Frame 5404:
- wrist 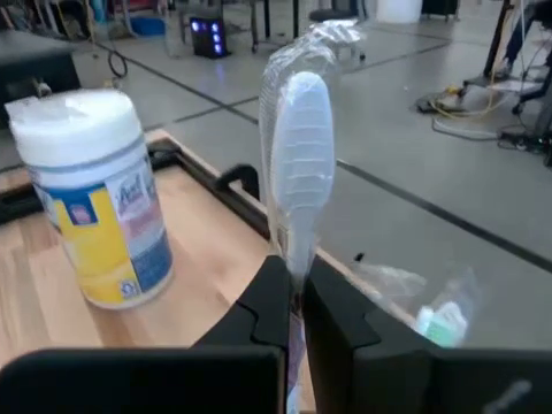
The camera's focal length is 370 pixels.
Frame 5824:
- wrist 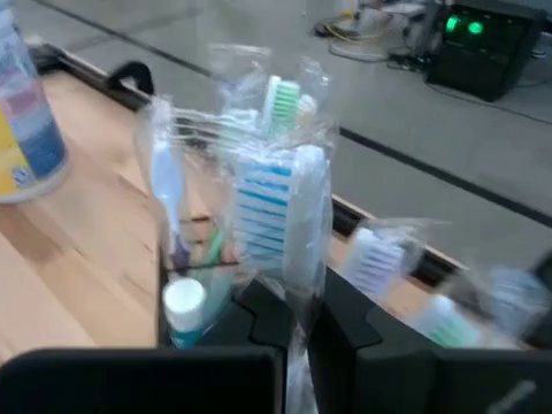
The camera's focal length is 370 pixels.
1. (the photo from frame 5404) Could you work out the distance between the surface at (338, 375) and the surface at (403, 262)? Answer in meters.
1.74
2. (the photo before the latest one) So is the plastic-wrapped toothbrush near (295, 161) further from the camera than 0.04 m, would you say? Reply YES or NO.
YES
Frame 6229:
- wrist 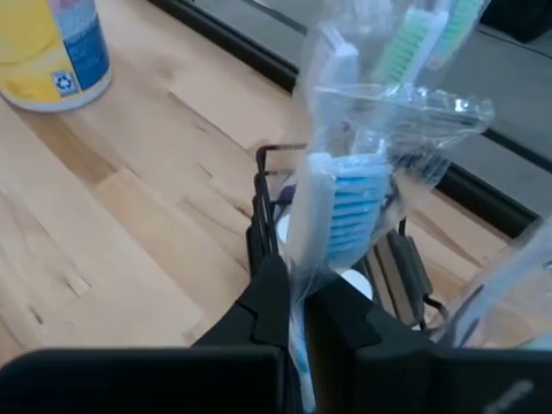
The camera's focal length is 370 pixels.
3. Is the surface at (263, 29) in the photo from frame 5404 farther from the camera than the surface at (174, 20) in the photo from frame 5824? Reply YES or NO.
YES
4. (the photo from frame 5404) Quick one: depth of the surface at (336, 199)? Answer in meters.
2.13
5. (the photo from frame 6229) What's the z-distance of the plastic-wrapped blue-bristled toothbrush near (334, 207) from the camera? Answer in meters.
0.07
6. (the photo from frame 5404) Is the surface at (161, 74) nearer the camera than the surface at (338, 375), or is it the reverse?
surface at (338, 375)
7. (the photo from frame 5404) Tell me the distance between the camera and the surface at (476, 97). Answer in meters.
3.30
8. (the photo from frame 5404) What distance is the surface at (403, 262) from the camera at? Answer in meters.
1.70
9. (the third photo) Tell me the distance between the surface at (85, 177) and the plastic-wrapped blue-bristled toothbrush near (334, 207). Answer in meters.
0.30
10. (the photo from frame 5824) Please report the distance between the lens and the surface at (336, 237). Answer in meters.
0.38
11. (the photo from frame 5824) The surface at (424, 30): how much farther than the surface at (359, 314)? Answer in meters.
2.69
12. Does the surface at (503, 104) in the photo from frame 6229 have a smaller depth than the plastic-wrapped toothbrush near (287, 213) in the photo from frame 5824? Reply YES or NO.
NO
